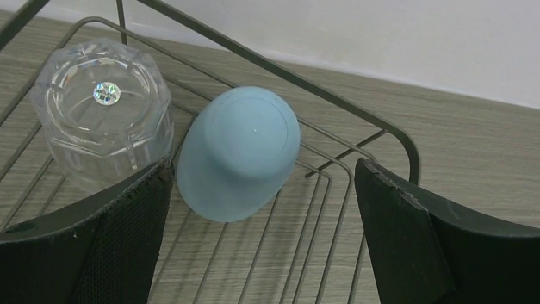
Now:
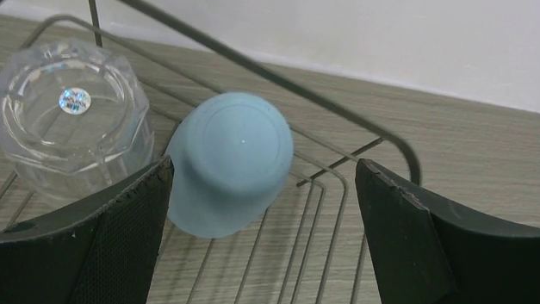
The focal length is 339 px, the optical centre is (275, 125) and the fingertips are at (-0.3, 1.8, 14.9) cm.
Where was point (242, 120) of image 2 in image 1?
[255, 111]
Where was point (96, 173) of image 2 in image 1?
[124, 158]
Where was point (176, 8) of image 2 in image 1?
[194, 9]
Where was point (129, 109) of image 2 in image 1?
[153, 102]
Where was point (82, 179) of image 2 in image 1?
[111, 163]
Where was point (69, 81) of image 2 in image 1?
[99, 76]
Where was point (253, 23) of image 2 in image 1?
[266, 23]
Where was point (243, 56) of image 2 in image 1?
[256, 54]
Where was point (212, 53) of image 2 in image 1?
[227, 52]
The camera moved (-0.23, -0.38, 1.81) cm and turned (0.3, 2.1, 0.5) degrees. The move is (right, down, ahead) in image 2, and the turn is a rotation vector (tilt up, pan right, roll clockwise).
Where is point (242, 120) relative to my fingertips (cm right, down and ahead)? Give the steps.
Match in image 1: (255, 111)
Lens distortion: small
With the camera's turn undone = (255, 111) rotated by (-0.3, -2.1, -0.5) degrees = (242, 113)
Disparity in y = 113 − 120 = -7 px, too small to triangulate
Depth by eye ≈ 16.4 cm
Right of the camera = (x − centre x) × depth ÷ focal length = (242 − 275) × 16.4 ÷ 339 = -1.6 cm
Down from the camera = (y − centre y) × depth ÷ focal length = (120 − 125) × 16.4 ÷ 339 = -0.2 cm
Offset = (right, down, depth) − fingertips = (-1.6, -0.2, 16.4) − (-0.3, 1.8, 14.9) = (-1.3, -2.0, 1.5) cm
Between the fingers? no
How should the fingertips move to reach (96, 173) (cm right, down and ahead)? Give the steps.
Match in image 1: (124, 158)
Lens distortion: small, but there's too little parallax to triangulate reliably
Depth by eye ≈ 15.8 cm
Right of the camera ≈ -8.5 cm
Down from the camera ≈ 2.2 cm
Offset = (right, down, depth) − fingertips = (-8.5, 2.2, 15.8) − (-0.3, 1.8, 14.9) = (-8.2, 0.4, 0.9) cm
Between the fingers? no
